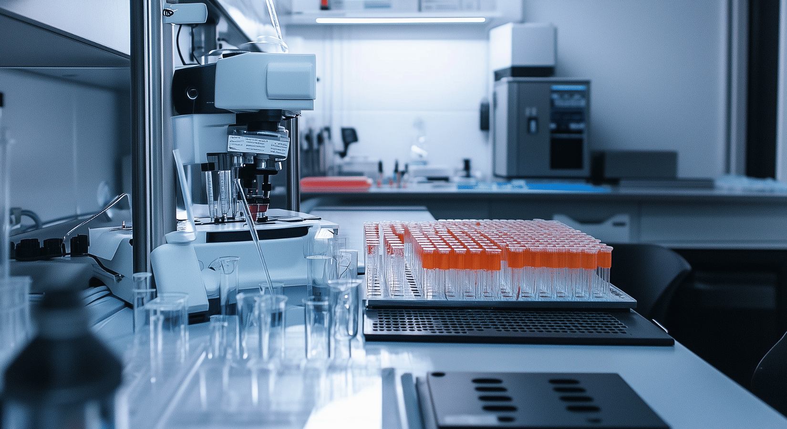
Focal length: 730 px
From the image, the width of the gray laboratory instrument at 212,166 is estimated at 233 millimeters.
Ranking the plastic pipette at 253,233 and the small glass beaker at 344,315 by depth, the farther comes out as the plastic pipette.
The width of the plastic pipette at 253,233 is 7 millimeters.
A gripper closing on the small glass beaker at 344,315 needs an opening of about 32 millimeters.
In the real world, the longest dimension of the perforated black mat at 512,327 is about 384 millimeters.
